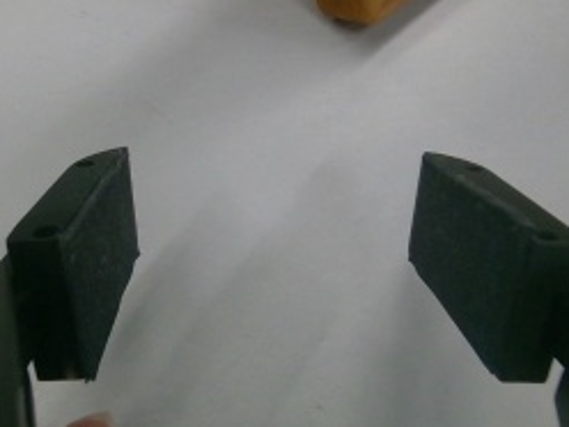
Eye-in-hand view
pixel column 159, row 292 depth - 119 mm
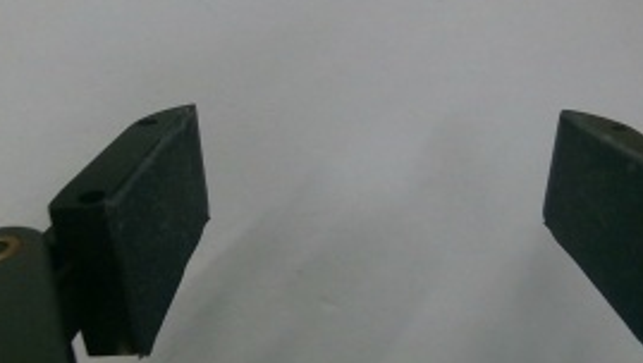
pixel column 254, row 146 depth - 140 mm
